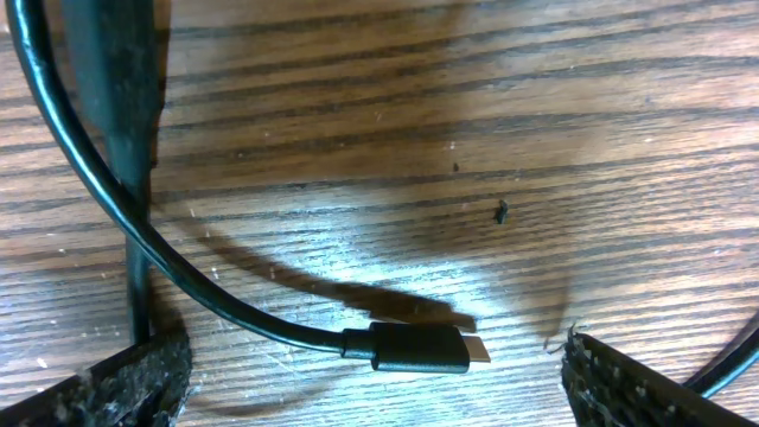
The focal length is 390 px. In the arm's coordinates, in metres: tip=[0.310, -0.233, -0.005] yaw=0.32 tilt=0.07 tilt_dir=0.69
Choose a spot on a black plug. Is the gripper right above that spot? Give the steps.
Black plug: at (414, 348)
Going straight down, the gripper lands at: (377, 350)
Error right in the picture ~ 0.008 m
Error up in the picture ~ 0.005 m
Picture right, in the arm's axes = (cos(yaw), sin(yaw)) = (cos(0.32), sin(0.32)) = (0.949, 0.315)
Picture up, in the arm's axes = (-sin(yaw), cos(yaw)) = (-0.315, 0.949)
Move = error right * picture right + error up * picture up = 0.008 * (0.949, 0.315) + 0.005 * (-0.315, 0.949) = (0.006, 0.007) m
Goal = tip + move = (0.310, -0.233) + (0.006, 0.007) = (0.316, -0.226) m
Distance to move = sqrt(0.006**2 + 0.007**2) = 0.009 m
Lined up (within 0.02 m)? 0.009 < 0.02, so yes
